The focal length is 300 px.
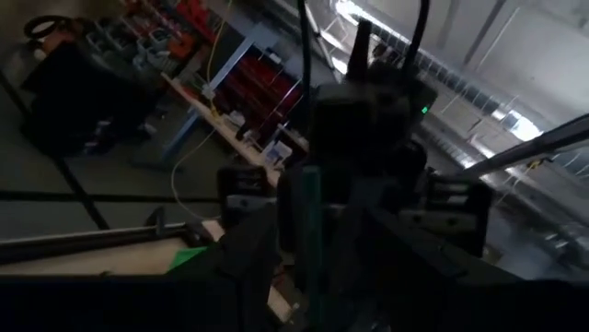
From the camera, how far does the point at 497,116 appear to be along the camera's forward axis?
3193mm

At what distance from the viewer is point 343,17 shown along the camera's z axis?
3.927 metres

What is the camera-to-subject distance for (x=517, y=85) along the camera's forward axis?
2.958m

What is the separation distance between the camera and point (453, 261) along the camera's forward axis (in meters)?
0.065

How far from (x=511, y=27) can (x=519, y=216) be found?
2.500 metres

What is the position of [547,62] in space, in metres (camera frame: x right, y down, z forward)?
(2.182, -0.925, 2.564)

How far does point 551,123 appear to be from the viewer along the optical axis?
2.961m

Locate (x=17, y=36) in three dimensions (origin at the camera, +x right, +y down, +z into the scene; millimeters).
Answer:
(-2397, -1137, 2545)

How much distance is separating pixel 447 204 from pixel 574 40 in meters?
3.102

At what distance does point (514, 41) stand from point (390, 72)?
322.7 centimetres

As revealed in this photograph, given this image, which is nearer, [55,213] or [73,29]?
[55,213]

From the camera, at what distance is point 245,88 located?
4363 millimetres

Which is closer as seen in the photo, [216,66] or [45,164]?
[45,164]

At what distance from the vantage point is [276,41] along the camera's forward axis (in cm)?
442.8

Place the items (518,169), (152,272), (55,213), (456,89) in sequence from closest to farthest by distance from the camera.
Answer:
(152,272) < (55,213) < (456,89) < (518,169)

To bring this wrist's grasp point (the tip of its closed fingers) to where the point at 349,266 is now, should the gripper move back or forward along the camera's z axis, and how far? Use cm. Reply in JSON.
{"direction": "forward", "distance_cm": 2.8}

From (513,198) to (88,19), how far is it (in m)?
5.077

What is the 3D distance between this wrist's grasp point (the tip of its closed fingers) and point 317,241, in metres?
0.019

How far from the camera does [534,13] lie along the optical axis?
7.739 feet

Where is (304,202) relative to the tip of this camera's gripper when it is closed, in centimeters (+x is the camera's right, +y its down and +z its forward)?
(-0.7, -0.5, 1.2)

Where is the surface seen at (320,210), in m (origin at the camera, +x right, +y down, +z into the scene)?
(0.010, 0.017, 0.122)

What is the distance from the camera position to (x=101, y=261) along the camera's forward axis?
47.9 centimetres

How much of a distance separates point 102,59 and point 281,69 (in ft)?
9.202

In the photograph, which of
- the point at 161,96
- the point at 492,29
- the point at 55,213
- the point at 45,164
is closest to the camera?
the point at 55,213

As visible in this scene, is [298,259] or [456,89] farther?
[456,89]

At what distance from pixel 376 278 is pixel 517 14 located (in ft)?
10.720

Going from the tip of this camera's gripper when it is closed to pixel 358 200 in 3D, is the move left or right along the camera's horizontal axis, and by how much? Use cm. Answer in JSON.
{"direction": "right", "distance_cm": 2.6}
